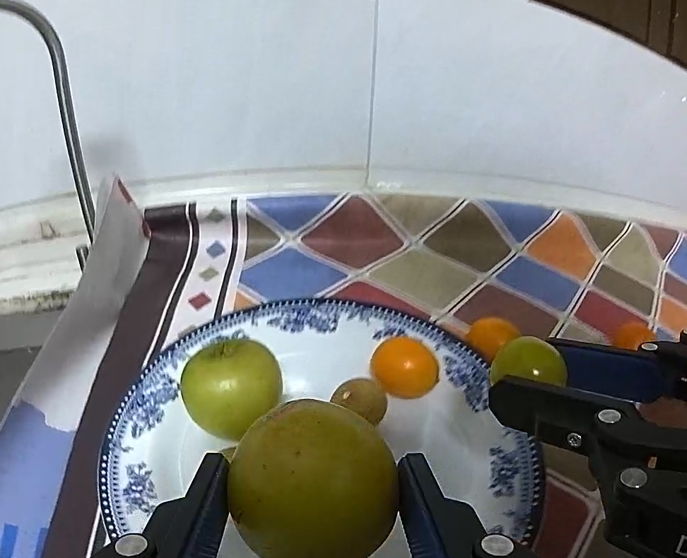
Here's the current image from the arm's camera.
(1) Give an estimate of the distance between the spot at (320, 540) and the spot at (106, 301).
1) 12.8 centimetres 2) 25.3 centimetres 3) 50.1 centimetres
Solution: 2)
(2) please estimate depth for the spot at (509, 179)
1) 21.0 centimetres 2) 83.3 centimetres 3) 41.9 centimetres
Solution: 3)
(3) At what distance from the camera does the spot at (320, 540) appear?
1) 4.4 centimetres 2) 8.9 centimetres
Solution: 2)
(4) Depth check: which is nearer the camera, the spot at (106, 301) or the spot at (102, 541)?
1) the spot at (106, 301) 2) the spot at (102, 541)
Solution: 2)
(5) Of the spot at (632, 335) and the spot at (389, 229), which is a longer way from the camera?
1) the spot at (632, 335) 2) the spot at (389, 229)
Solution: 2)
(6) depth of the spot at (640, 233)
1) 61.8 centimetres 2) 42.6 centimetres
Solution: 2)
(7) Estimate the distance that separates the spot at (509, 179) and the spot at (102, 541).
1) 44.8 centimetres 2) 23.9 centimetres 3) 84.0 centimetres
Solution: 1)
